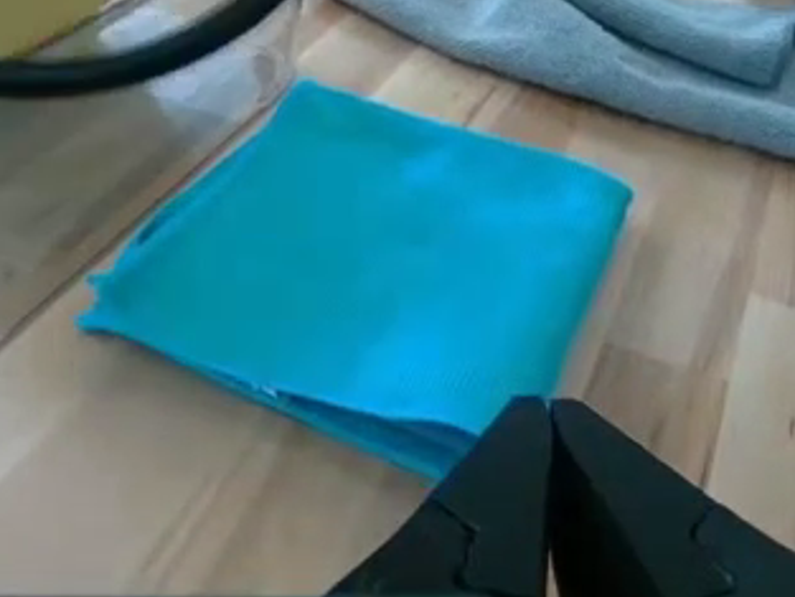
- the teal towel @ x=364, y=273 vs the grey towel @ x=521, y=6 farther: The grey towel
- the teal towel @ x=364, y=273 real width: 139 millimeters
